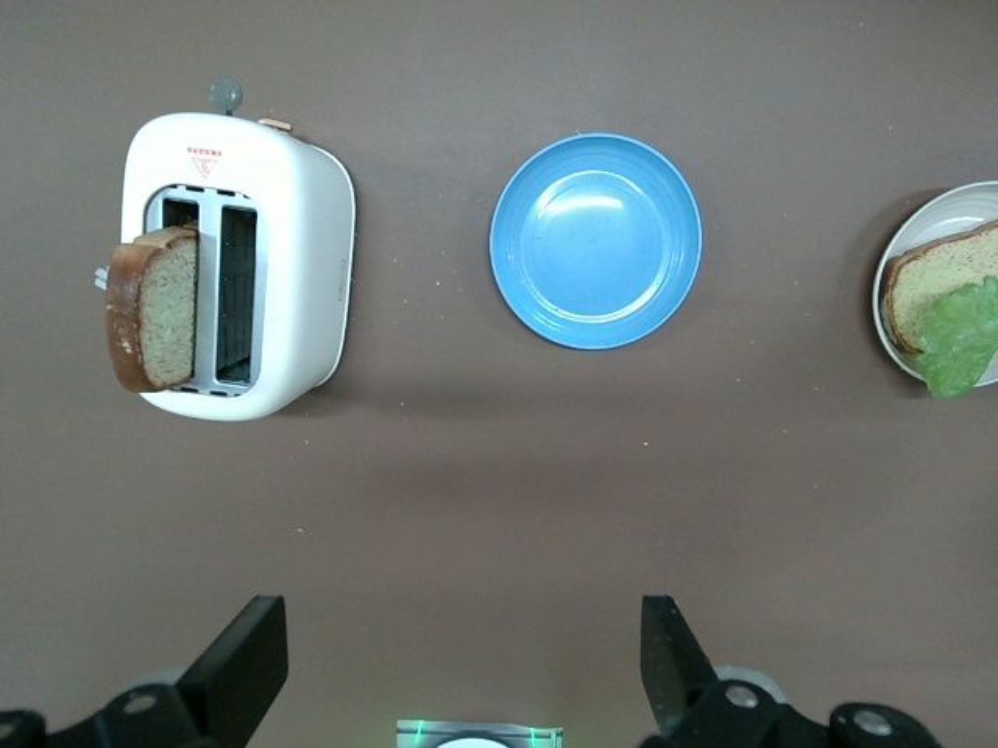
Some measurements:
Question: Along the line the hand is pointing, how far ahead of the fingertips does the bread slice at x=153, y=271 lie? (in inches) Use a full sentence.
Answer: Measured along the approach axis, the fingertips are short of the bread slice at x=153, y=271 by 8.8 inches.

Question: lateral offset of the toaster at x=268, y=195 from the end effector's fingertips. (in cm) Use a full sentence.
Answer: The lateral offset of the toaster at x=268, y=195 from the gripper fingertips is 15.5 centimetres to the left.

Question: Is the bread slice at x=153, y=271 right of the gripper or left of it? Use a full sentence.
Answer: Relative to the gripper, the bread slice at x=153, y=271 is on the left.

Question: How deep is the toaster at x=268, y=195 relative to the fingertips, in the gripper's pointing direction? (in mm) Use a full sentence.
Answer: Looking down the gripper's axis, the fingertips are behind the toaster at x=268, y=195 by 273 millimetres.

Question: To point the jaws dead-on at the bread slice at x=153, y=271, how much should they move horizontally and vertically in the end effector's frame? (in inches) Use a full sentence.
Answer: In the end effector's frame, pointing the fingers straight at the bread slice at x=153, y=271 calls for a shift of 8.3 inches to the left and 4.4 inches up.

